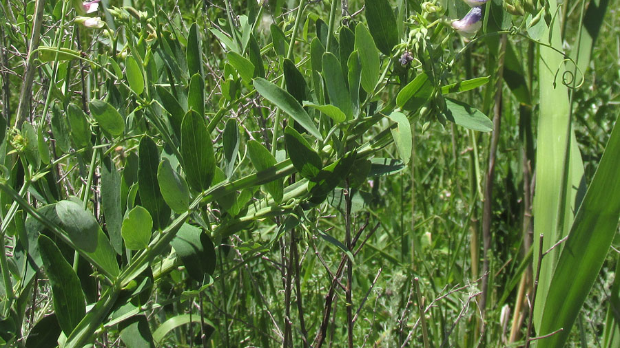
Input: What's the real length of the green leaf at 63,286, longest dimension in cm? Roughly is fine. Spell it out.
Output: four centimetres
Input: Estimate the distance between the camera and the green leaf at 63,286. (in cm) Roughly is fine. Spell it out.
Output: forty-three centimetres
